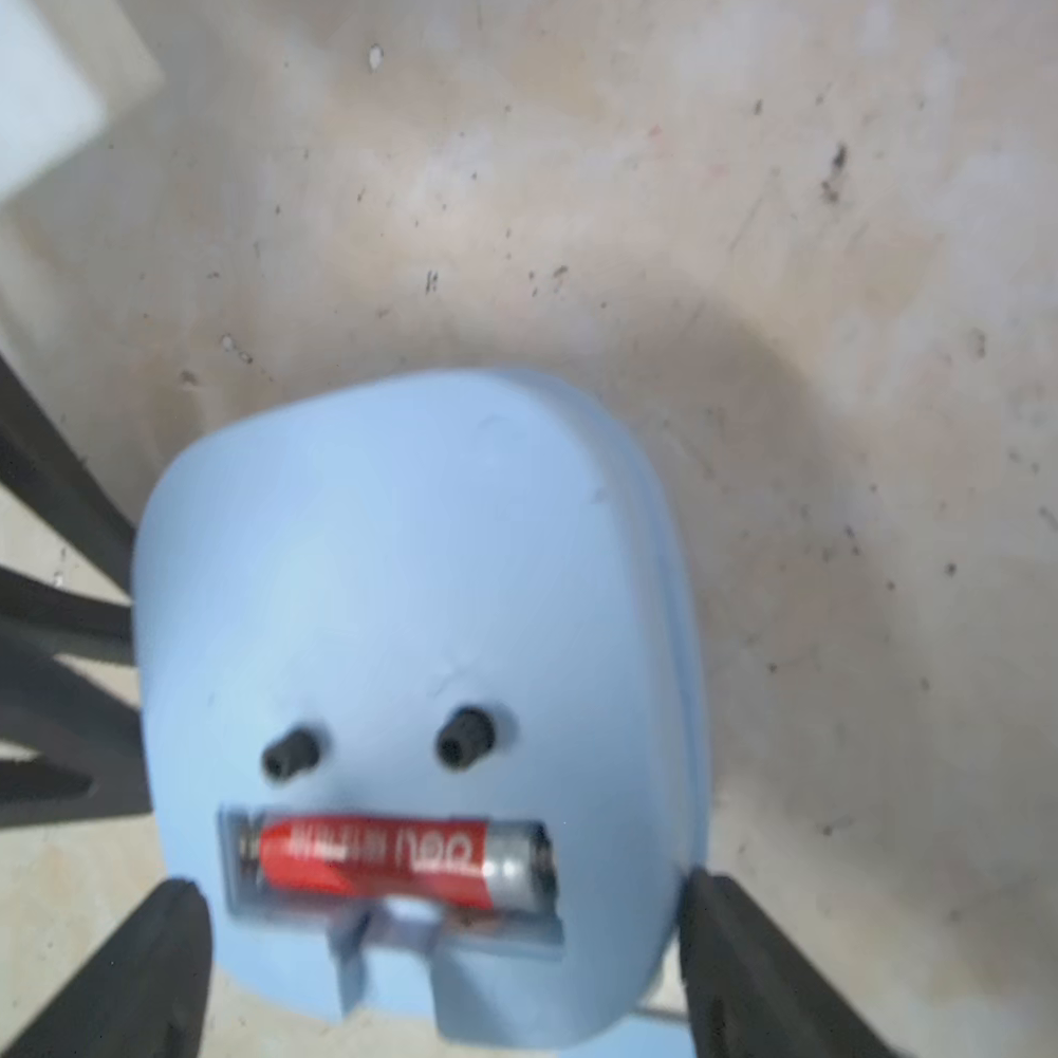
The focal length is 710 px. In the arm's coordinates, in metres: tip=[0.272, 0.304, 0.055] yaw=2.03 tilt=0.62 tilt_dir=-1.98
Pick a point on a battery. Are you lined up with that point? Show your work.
Battery: pixel (402, 858)
Going straight down, the gripper lands at: (452, 888)
Offset right in the picture ~ -0.007 m
Offset up in the picture ~ 0.002 m
Picture right, in the arm's axes = (cos(yaw), sin(yaw)) = (cos(2.03), sin(2.03)) = (-0.443, 0.896)
Picture up, in the arm's axes = (-sin(yaw), cos(yaw)) = (-0.896, -0.443)
Move = offset right * picture right + offset up * picture up = -0.007 * (-0.443, 0.896) + 0.002 * (-0.896, -0.443) = (0.001, -0.007) m
Target = tip + move = (0.272, 0.304) + (0.001, -0.007) = (0.273, 0.297) m
Length of the move = sqrt(0.001**2 + (-0.007)**2) = 0.007 m
Lined up (within 0.02 m)? 0.007 < 0.02, so yes
